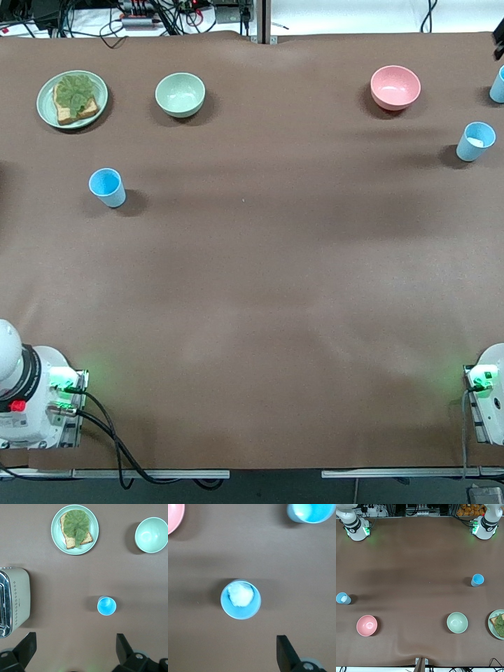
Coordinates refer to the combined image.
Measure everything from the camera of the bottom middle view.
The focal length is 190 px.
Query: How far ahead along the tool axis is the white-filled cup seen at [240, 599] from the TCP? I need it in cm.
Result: 25.8 cm.
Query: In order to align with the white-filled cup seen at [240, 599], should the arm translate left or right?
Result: Right.
